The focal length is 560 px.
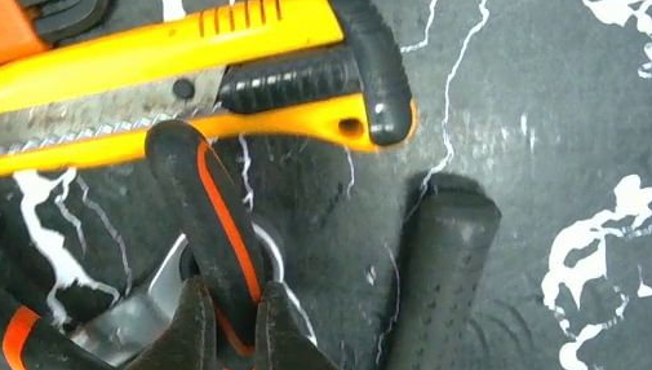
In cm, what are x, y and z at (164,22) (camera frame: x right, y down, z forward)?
(-3.8, -3.8, 12.8)

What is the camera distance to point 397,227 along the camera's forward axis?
0.161 m

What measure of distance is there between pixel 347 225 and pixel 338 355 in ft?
0.149

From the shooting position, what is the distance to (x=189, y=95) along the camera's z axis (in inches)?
5.14

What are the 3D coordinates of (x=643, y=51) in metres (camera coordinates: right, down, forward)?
(0.074, -0.031, 0.146)

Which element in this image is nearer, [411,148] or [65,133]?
[65,133]

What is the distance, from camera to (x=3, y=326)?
0.119m

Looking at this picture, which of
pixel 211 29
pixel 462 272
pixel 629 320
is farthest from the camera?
pixel 629 320

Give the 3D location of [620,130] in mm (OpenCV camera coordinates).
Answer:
(73, -13, 154)

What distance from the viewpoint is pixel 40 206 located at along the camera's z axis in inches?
6.09

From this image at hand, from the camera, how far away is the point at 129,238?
15.9 cm

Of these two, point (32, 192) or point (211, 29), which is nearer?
point (211, 29)

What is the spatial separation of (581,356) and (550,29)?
0.326 ft

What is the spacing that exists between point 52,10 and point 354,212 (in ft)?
0.308

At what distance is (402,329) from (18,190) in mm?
118

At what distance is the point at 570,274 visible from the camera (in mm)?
169

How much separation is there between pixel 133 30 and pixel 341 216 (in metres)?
0.074

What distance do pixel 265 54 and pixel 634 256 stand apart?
4.62 inches

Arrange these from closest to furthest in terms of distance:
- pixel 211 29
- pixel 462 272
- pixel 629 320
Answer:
1. pixel 211 29
2. pixel 462 272
3. pixel 629 320

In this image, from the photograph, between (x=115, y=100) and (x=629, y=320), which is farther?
(x=629, y=320)

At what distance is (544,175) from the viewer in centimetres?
15.7

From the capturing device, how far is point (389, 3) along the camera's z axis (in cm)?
14.0

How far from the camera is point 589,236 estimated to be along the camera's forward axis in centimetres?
16.4
